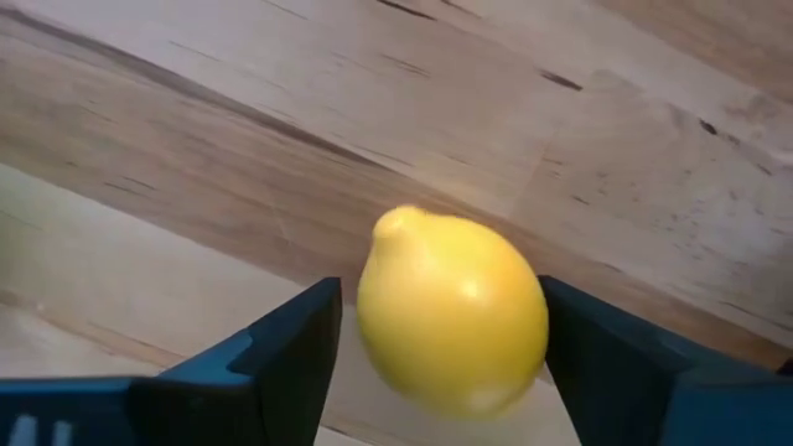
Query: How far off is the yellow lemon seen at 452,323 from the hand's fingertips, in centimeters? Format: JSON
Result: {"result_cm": 2.5}
